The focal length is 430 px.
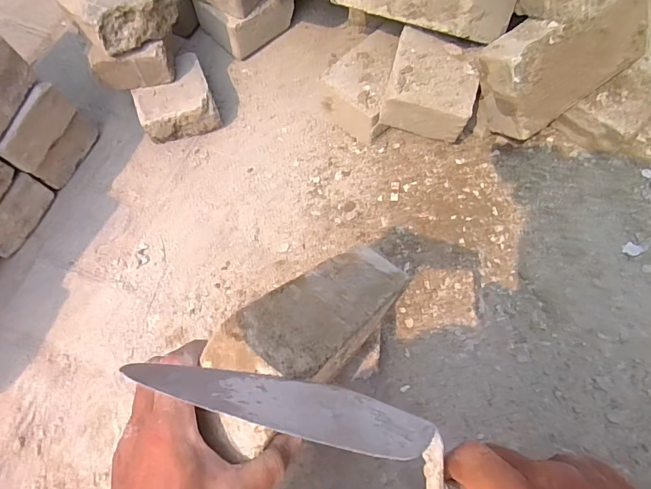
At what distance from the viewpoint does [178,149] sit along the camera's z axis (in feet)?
2.043

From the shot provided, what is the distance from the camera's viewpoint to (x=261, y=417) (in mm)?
159

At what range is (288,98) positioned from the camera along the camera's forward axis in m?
0.658

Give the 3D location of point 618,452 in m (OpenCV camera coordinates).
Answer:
(0.310, 0.220, 0.447)

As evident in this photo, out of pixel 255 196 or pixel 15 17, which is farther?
pixel 15 17

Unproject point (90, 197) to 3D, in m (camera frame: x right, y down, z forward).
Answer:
(-0.325, -0.065, 0.596)

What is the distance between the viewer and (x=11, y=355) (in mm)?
520

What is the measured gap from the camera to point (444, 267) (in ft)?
1.770

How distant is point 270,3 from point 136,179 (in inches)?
12.67

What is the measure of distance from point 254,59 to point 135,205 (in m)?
0.294

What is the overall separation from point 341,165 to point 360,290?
30.3cm

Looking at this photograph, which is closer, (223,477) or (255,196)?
(223,477)

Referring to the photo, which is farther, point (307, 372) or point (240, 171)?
point (240, 171)

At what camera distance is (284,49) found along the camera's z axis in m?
0.689

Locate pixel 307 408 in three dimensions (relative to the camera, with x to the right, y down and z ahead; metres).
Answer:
(-0.008, 0.072, 0.186)

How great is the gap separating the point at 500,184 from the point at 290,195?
0.947 ft

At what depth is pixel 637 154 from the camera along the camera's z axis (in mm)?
574

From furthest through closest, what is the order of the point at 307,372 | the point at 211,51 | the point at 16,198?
the point at 211,51, the point at 16,198, the point at 307,372

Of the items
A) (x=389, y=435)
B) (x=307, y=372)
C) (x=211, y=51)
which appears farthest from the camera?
(x=211, y=51)

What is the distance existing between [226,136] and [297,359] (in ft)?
1.542

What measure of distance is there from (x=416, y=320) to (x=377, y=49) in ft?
1.228

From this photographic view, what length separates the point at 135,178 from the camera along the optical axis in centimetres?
60.4

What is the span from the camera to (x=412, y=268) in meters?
0.545
